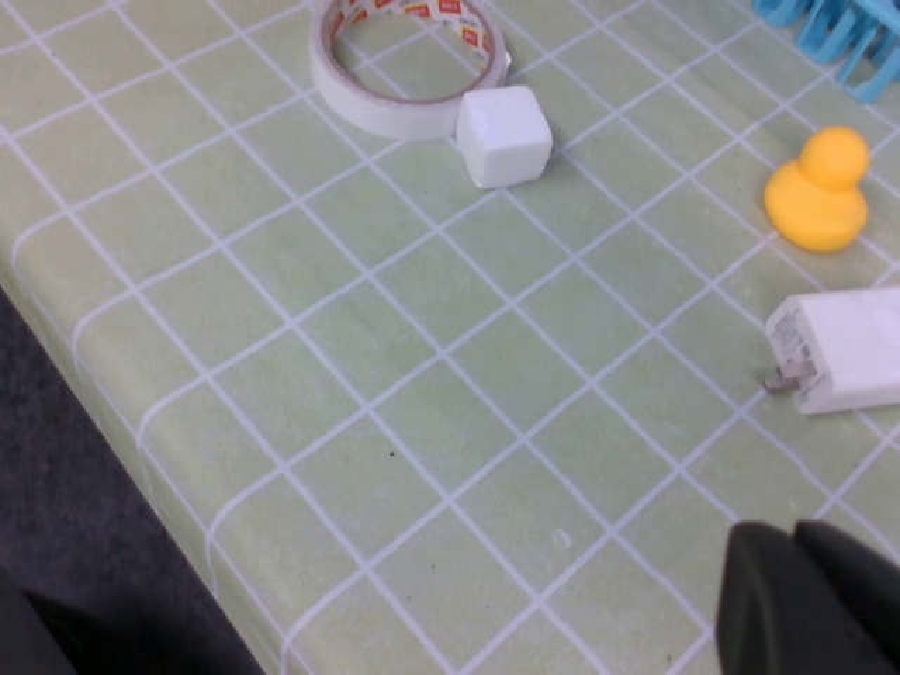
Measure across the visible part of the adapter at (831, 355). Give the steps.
True span: about 5.0 cm
Edges: (831, 293), (831, 411)
Span in pixels = 411 - 293 = 118 px
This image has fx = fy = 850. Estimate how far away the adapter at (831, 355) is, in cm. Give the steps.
Distance = focal length * true span / span in pixels = 850 * 5.0 / 118 = 36.0 cm
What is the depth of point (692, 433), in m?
0.352
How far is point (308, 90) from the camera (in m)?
0.417
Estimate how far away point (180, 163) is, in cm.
38.6
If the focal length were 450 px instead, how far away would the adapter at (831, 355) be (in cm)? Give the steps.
Distance = focal length * true span / span in pixels = 450 * 5.0 / 118 = 19.1 cm
